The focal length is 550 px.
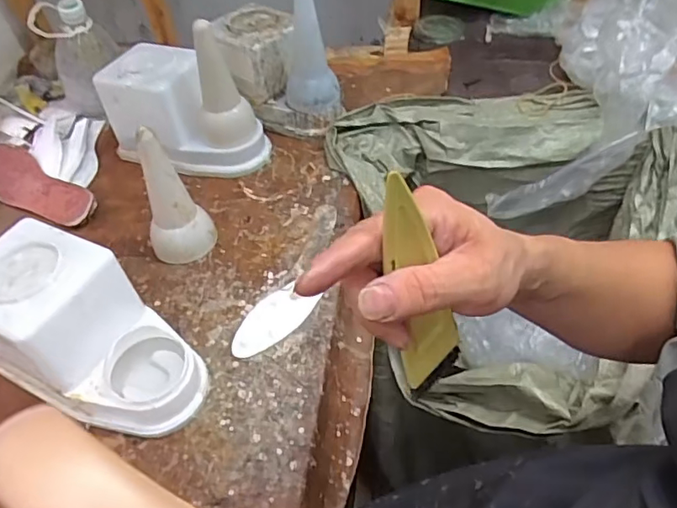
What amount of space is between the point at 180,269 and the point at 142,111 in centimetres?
21.1

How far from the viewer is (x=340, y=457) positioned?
508 mm

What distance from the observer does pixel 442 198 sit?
0.274 metres

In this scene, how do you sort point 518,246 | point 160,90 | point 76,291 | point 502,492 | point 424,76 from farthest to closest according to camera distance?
point 424,76 → point 160,90 → point 502,492 → point 76,291 → point 518,246

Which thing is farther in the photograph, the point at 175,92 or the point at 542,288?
the point at 175,92

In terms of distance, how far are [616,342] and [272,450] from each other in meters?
0.270

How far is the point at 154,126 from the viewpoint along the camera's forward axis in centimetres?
66.8

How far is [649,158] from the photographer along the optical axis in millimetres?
651

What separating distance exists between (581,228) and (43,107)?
0.804 m

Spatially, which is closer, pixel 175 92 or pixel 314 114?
pixel 175 92

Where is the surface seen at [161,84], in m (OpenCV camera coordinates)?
(-0.204, -0.196, 0.634)

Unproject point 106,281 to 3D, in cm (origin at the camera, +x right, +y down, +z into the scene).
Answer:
(-19.4, 2.3, 45.7)

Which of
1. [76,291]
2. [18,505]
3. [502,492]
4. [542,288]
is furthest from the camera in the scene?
[502,492]

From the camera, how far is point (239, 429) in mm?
457

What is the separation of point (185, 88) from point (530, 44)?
1.684 feet

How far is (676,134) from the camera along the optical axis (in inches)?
24.99

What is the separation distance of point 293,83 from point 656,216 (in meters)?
0.457

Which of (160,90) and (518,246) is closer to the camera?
(518,246)

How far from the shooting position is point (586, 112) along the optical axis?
70.0 cm

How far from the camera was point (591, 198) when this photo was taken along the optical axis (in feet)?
2.346

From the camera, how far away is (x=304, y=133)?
28.27 inches

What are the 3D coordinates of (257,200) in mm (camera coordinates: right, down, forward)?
(-96, -63, 653)

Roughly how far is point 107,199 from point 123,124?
9.6cm
